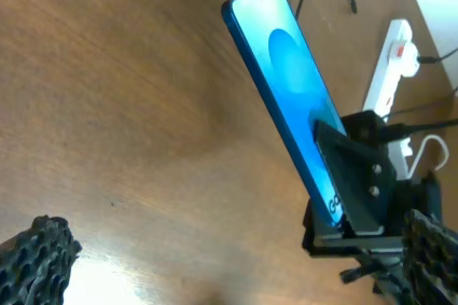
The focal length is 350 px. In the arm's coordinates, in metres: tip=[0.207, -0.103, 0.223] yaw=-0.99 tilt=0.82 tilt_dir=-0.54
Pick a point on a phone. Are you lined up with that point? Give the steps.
Phone: at (258, 13)
Where the gripper would land if lowered vertically: (23, 123)
Error right in the picture ≈ 0.098 m
Error up in the picture ≈ 0.078 m
Picture right, in the arm's axes = (cos(yaw), sin(yaw)) = (cos(-0.99), sin(-0.99)) = (0.549, -0.836)
Picture up, in the arm's axes = (-sin(yaw), cos(yaw)) = (0.836, 0.549)
Move = error right × picture right + error up × picture up = 0.098 × (0.549, -0.836) + 0.078 × (0.836, 0.549) = (0.119, -0.039) m
Target = tip + move = (0.207, -0.103) + (0.119, -0.039) = (0.326, -0.142) m
Distance to move = √(0.119² + (-0.039)²) = 0.125 m
Lined up (within 0.02 m)? 0.125 ≥ 0.02, so no
